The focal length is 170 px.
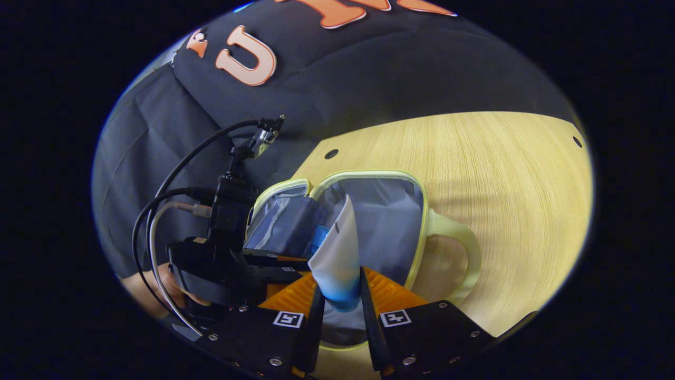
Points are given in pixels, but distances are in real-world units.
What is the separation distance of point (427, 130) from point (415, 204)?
26.0 centimetres

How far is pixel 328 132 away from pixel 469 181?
0.471 m

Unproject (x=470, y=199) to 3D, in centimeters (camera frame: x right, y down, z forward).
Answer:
(19.8, 0.6, 19.7)

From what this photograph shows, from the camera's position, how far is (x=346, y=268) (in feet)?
0.327

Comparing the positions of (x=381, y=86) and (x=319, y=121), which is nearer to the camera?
(x=381, y=86)

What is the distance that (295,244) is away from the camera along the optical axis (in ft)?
0.824

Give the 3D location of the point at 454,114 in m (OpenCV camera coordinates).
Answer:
(0.314, -0.248, 0.327)

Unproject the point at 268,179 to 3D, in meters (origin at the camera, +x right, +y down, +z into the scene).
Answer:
(-0.307, -0.080, 0.699)

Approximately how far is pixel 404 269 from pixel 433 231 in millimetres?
69

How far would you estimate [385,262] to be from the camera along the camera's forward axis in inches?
8.11

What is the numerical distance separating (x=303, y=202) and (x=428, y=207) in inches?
7.81

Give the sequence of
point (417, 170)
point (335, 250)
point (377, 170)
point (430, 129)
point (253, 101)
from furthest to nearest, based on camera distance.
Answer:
point (253, 101), point (430, 129), point (417, 170), point (377, 170), point (335, 250)

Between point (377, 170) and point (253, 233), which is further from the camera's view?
point (253, 233)

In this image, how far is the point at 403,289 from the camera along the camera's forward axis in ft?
0.300

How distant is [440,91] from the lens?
0.890 ft

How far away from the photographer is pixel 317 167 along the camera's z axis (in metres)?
0.510

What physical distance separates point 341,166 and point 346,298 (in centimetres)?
37.9

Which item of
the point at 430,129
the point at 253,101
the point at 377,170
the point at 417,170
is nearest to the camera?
the point at 377,170

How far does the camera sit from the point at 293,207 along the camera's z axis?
35.7cm

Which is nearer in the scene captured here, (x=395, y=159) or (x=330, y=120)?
(x=395, y=159)

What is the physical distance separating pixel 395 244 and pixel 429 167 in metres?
0.179

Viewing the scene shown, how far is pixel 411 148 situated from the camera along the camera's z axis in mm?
344

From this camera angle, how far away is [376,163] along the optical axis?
14.73 inches
